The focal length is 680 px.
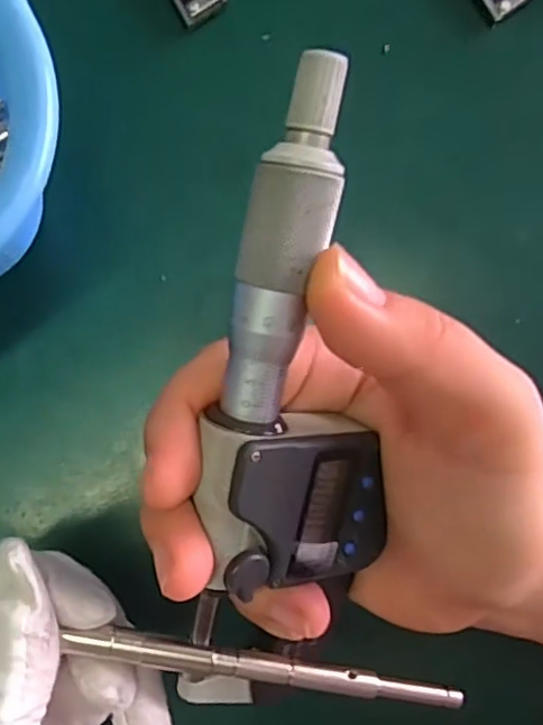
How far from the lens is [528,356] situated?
0.262 m

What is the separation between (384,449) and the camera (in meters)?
0.169

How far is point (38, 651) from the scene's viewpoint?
0.505 ft

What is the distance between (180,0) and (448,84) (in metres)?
0.100

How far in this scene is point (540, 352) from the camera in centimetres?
26.2

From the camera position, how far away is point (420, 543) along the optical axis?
0.168 meters

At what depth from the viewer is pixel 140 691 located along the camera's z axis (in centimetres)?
17.8

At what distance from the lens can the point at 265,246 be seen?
0.148m

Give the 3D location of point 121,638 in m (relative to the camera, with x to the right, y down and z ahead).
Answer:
(-0.041, 0.075, 0.170)

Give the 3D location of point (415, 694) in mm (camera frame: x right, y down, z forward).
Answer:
(39, 92, 180)

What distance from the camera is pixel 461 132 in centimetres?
27.3

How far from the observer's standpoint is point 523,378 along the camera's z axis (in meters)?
0.158

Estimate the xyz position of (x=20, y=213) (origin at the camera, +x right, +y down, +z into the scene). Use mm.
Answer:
(-68, -38, 182)
